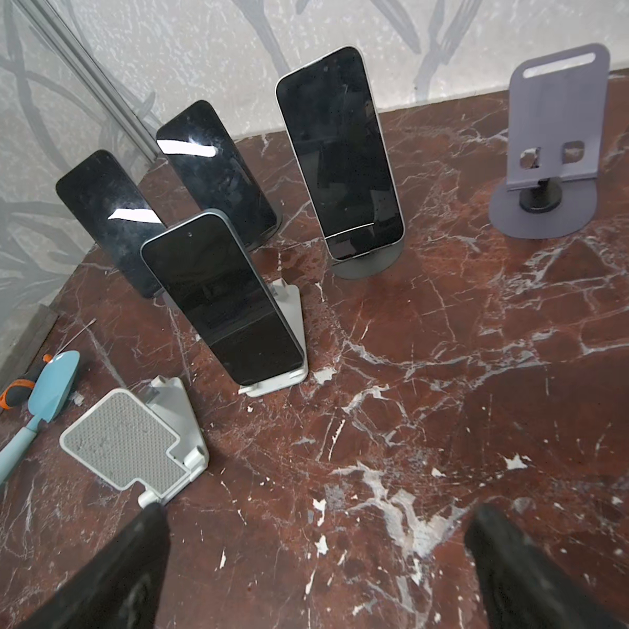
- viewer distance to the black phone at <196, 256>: 25.7 cm
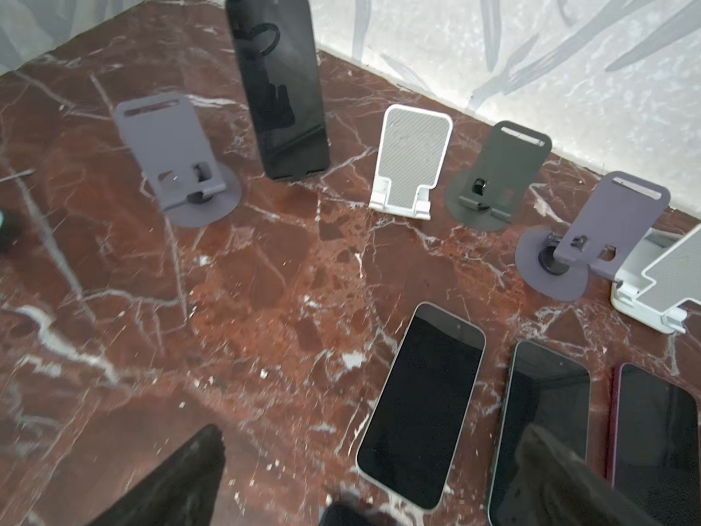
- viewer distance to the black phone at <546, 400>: 26.6 cm
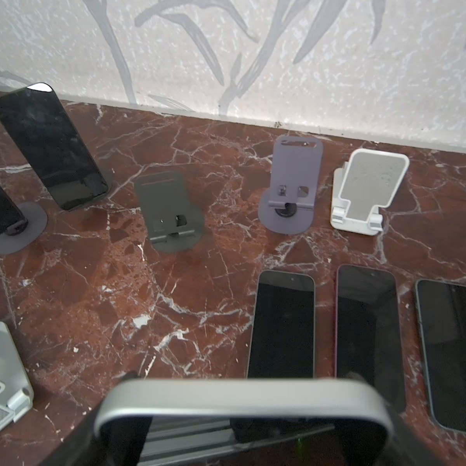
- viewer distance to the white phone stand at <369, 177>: 32.9 cm
